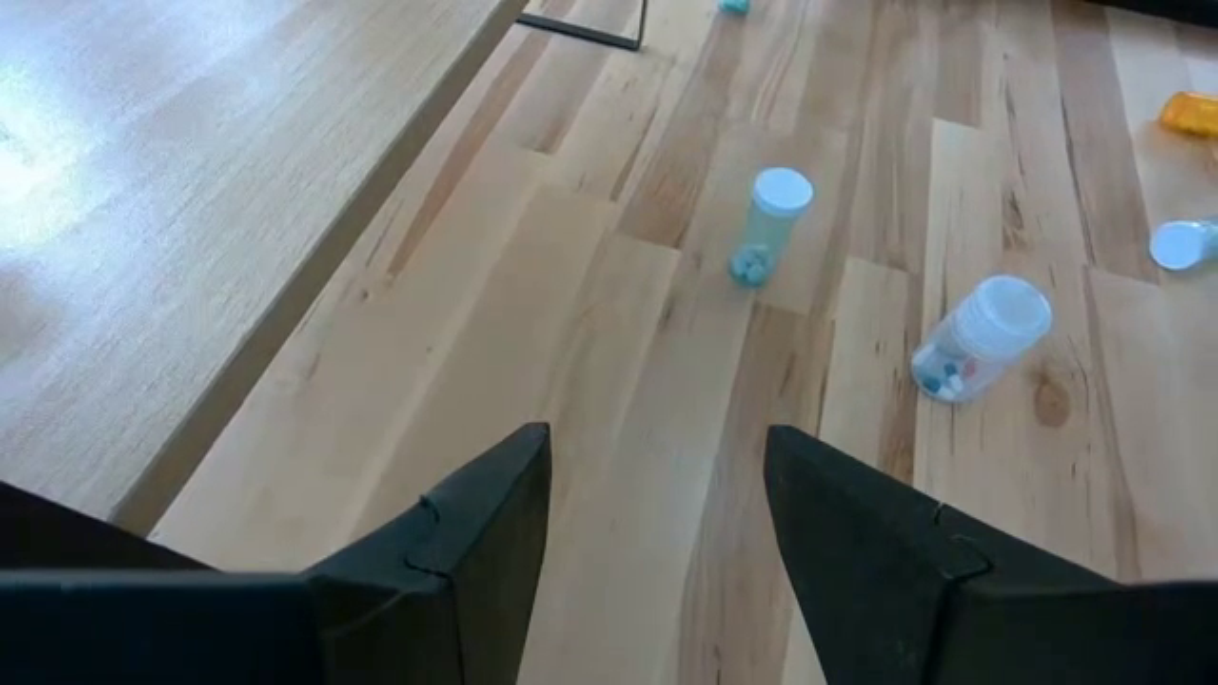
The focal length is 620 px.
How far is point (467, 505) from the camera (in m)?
0.073
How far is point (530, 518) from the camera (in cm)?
8.7
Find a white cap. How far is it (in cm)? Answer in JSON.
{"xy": [785, 191], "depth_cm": 28.1}
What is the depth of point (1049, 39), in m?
0.473
